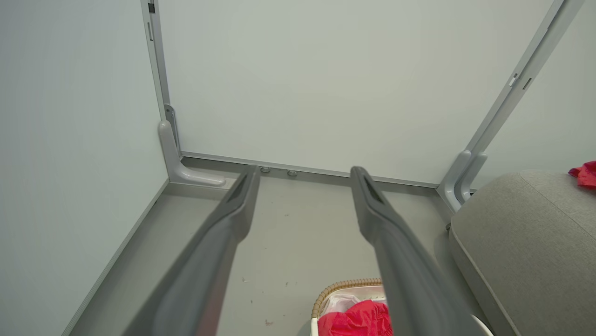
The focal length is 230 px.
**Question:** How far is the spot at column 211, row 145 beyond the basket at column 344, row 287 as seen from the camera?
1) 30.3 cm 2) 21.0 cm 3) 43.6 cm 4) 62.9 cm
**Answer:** 1

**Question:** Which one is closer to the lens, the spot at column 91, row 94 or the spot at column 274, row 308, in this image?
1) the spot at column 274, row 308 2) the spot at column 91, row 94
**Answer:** 2

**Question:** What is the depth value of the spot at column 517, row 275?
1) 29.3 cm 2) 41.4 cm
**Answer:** 2

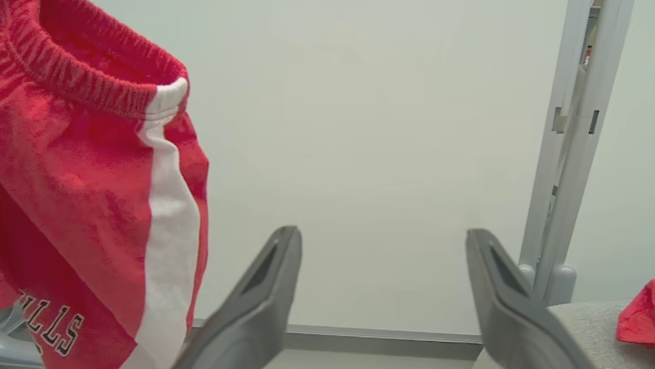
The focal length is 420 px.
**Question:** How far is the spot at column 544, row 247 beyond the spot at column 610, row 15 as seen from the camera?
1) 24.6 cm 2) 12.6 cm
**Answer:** 2

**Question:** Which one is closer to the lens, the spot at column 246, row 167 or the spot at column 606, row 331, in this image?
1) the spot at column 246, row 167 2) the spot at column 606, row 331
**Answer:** 2

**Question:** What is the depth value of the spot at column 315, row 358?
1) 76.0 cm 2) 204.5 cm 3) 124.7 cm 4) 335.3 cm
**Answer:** 1

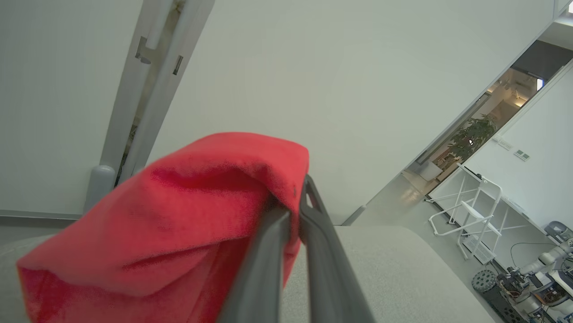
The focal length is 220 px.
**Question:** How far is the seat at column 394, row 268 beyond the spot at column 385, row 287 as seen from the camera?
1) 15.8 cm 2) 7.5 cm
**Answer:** 2

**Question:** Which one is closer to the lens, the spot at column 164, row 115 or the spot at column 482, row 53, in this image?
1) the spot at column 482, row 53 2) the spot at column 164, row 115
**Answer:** 2

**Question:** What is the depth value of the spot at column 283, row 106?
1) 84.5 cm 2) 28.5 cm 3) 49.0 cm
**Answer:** 3

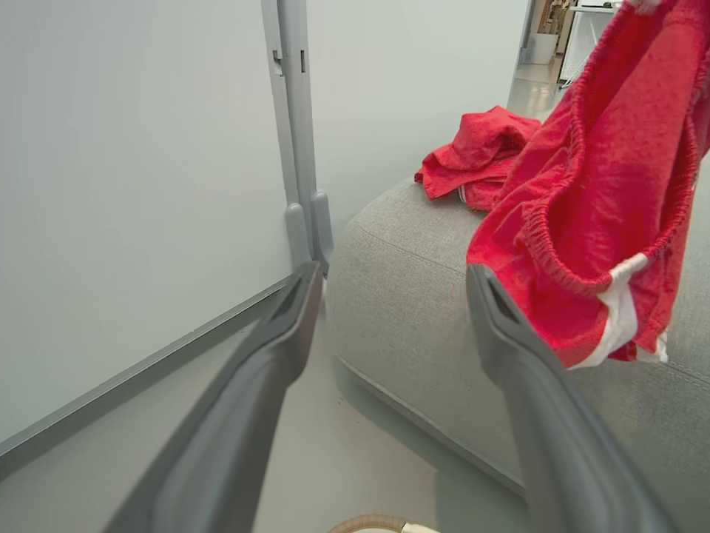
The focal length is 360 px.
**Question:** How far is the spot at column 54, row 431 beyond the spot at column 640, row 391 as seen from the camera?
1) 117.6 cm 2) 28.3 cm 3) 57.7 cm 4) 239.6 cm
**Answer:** 2

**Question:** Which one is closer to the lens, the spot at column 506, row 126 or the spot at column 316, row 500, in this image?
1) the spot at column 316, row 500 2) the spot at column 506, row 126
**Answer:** 2

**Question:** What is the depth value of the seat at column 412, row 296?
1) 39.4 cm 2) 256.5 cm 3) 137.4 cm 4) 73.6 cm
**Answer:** 1

